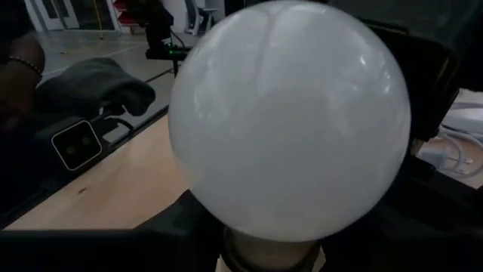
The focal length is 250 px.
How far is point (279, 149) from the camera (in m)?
0.052
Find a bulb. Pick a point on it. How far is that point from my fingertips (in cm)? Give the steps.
Where the fingertips would meet: pixel (266, 178), depth ≈ 10.9 cm
Bulb: pixel (290, 110), depth ≈ 5.1 cm
Forward = object depth - fingertip depth = 5.1 - 10.9 = -5.8 cm
Right of the fingertips ≈ -0.1 cm
Down from the fingertips ≈ -2.4 cm
Total distance = √(forward² + right² + down²) = √((-5.8)² + (-0.1)² + (-2.4)²) = 6.3 cm
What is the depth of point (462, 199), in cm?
11.0
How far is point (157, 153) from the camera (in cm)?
29.6
